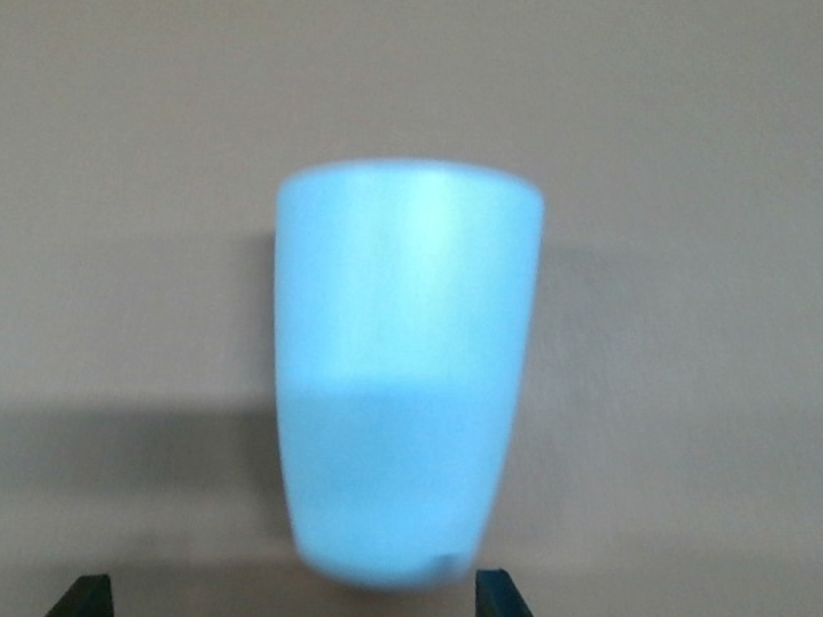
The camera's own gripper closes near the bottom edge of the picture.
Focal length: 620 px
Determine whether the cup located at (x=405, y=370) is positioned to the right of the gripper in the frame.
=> Yep
